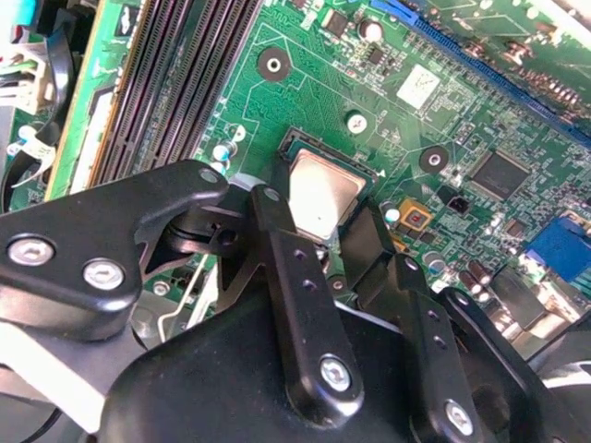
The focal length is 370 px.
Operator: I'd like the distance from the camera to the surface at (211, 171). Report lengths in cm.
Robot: 10.7
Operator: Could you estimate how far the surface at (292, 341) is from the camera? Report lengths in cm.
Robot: 6.7
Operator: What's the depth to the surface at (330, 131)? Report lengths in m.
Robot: 0.145
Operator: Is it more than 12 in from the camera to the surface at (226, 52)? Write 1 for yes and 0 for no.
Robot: 0
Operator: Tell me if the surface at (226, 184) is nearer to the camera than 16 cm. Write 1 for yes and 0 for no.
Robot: 1
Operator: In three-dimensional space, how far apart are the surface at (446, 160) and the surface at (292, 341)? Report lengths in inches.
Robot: 4.6
